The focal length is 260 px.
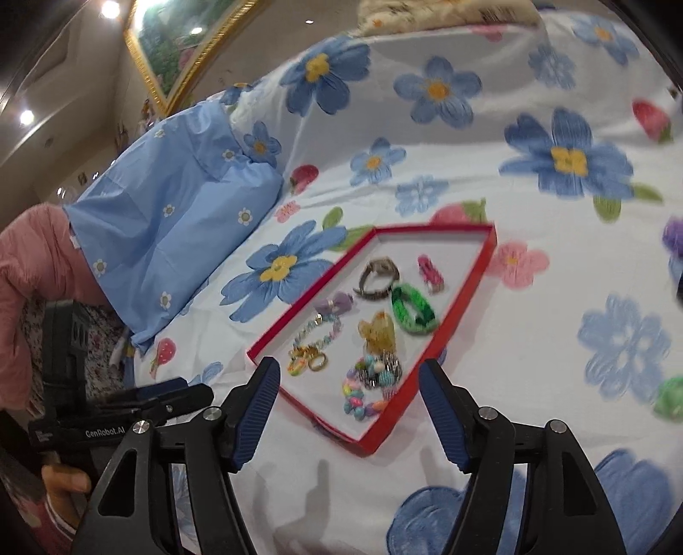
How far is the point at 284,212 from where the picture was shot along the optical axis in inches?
26.37

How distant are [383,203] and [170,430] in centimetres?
51.1

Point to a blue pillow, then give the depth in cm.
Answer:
[170,222], 67.4 cm

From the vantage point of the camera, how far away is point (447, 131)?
0.441 meters

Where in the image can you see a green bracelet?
[414,309]

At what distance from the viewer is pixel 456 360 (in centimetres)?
20.5

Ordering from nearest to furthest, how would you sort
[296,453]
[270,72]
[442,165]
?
1. [296,453]
2. [442,165]
3. [270,72]

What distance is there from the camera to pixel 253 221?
0.694 m

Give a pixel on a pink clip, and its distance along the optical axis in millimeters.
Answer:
(431, 268), 300 millimeters

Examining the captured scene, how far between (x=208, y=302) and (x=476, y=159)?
0.633 metres

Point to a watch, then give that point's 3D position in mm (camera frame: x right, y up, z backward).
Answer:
(378,278), at (43, 20, -357)

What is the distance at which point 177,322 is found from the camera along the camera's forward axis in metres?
0.531

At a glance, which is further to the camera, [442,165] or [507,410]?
[442,165]

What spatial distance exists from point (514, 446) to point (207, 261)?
715 mm

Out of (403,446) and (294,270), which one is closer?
(403,446)

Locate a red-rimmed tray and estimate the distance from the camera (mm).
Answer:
(477, 273), 251 mm

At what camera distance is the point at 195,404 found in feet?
0.503

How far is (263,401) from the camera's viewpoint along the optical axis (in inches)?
3.69

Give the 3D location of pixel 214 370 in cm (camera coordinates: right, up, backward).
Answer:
(-17.0, -9.9, -29.7)

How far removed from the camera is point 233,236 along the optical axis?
660mm

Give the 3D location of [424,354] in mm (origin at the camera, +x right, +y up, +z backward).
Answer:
(60, -48, -195)

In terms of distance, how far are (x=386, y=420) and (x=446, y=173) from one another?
450mm
